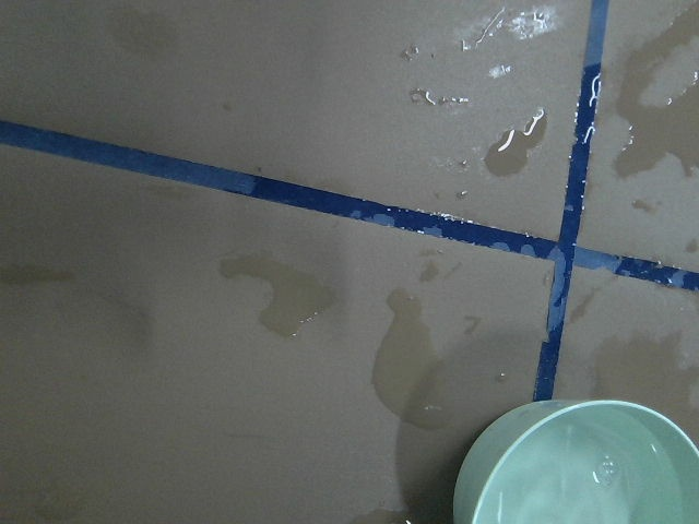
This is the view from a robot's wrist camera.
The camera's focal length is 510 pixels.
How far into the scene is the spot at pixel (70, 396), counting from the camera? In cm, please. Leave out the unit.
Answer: 21.5
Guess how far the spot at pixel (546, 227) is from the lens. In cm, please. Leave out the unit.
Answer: 25.8
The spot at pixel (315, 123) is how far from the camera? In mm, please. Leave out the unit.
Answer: 236
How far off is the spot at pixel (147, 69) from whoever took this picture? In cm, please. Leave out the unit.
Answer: 22.3
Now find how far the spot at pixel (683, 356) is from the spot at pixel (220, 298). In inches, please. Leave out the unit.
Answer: 9.6
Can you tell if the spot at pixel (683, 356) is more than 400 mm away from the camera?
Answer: No.
